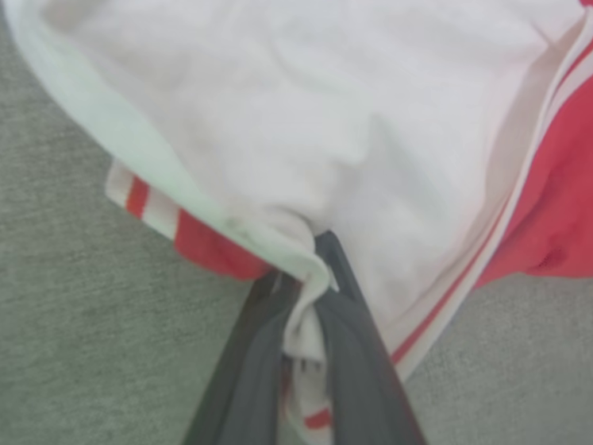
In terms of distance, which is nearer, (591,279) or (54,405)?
(54,405)

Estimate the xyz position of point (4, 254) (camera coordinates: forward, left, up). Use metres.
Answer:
(0.104, 0.076, -0.008)

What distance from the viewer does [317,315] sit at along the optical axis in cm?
7.9

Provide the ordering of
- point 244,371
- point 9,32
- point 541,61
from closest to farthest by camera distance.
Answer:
point 244,371 < point 9,32 < point 541,61

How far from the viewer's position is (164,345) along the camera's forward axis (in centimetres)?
11.3

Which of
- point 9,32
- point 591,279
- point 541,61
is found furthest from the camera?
point 591,279

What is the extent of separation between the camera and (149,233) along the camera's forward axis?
0.111 meters

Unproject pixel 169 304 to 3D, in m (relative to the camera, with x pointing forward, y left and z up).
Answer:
(0.113, 0.036, -0.023)

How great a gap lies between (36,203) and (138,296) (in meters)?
0.036

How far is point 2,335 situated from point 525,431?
0.594 ft

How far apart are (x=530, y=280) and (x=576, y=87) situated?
2.89 inches

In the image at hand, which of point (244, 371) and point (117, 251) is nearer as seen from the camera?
point (244, 371)

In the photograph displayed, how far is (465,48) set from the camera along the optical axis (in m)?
0.125

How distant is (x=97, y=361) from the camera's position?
0.109m

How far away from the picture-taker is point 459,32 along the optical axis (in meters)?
0.123

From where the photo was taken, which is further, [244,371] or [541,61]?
[541,61]

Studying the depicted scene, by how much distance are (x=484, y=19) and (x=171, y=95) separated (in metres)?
0.103

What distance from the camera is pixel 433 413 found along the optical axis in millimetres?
137

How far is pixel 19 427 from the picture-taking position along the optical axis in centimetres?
10.5

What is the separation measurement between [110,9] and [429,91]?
0.312ft

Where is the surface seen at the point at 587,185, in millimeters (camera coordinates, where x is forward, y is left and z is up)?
(134, -107, 14)

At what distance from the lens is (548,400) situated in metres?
0.149

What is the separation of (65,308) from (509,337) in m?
0.148
